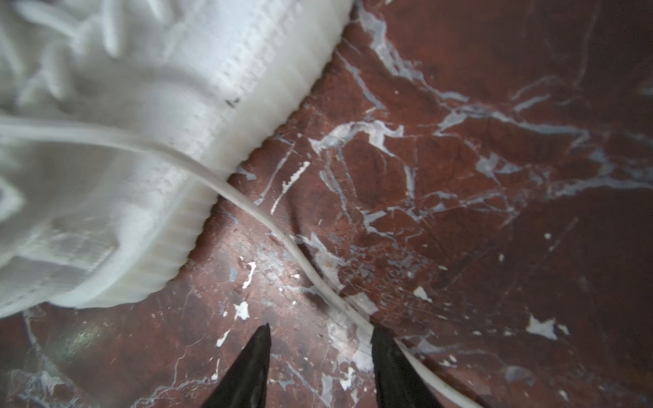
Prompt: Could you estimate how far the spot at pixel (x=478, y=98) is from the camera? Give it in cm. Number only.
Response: 9.5

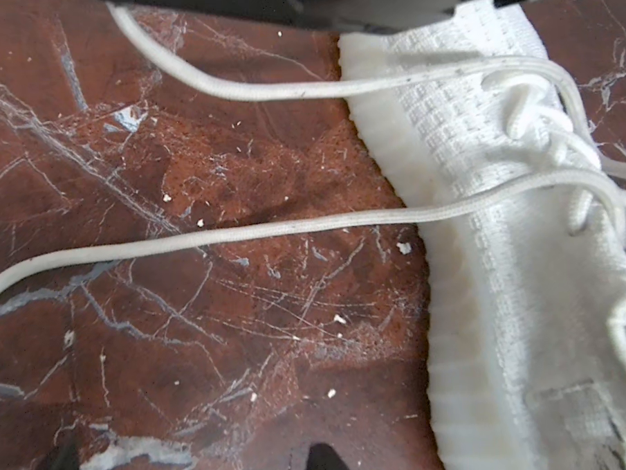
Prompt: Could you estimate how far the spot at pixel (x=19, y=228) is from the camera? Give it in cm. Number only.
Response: 14.2

